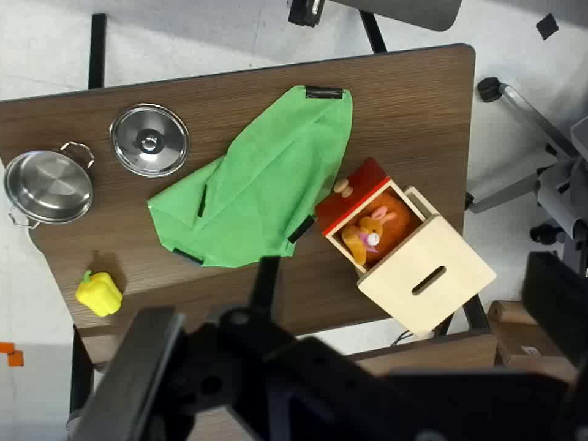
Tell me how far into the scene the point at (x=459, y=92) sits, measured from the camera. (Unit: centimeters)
60.5 centimeters or so.
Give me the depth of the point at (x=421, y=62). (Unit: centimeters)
It's 58.4 centimeters away.
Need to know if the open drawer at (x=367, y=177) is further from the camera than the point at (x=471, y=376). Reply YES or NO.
YES
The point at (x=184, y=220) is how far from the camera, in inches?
25.4 inches or so.
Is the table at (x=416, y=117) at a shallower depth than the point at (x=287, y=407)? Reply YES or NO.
NO
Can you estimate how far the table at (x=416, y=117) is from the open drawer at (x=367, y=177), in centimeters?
Straight line: 12.2 centimeters.
